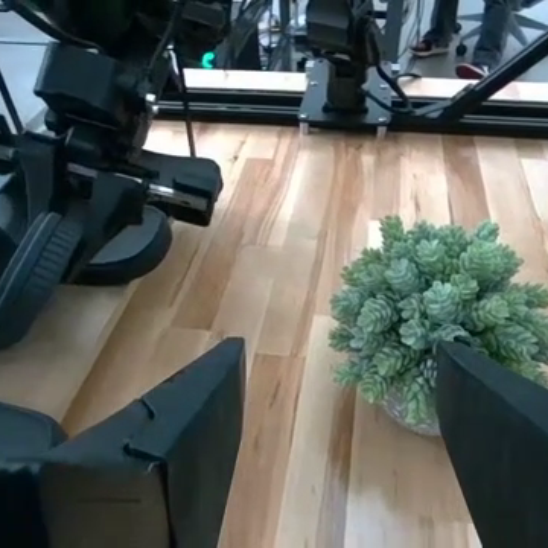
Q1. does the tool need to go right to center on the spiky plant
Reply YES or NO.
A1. YES

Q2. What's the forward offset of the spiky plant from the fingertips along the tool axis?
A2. ~6.6 inches

